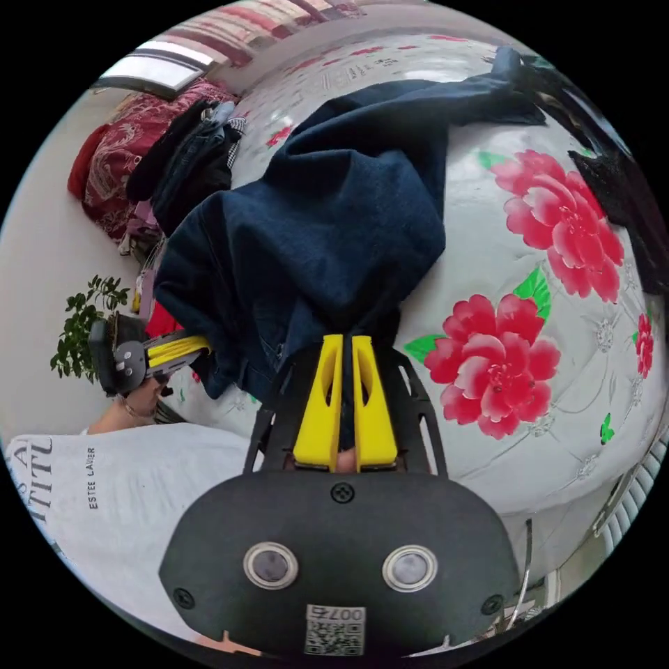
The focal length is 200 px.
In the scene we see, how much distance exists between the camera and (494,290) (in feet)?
0.465

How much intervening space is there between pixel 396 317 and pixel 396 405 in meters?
0.118

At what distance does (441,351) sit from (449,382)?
0.096 ft

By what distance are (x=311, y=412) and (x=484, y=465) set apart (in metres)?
0.192

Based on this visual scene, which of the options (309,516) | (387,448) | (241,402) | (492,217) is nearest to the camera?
(309,516)

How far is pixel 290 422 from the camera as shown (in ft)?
0.230

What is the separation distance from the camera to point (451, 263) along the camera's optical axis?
163 millimetres

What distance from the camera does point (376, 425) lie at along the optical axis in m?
0.068

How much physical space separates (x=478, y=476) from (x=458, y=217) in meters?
0.266

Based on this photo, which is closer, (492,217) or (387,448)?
(387,448)

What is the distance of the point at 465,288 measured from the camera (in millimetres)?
156

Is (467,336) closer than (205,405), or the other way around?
(467,336)

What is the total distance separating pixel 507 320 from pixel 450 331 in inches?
2.18

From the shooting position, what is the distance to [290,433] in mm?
66

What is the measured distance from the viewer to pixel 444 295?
165mm

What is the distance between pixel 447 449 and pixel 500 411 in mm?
63

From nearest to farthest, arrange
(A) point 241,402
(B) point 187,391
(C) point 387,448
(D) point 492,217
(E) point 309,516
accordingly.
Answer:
(E) point 309,516, (C) point 387,448, (D) point 492,217, (A) point 241,402, (B) point 187,391

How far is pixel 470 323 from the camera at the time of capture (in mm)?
153

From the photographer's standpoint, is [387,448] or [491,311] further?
[491,311]

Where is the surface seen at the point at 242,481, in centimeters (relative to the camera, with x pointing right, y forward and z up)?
(-2.8, 4.6, -4.0)

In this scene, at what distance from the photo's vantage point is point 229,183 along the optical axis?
1.184 feet

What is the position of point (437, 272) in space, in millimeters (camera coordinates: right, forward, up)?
(97, 168, 68)

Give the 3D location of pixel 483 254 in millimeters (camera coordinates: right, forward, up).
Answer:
(142, 147, 86)
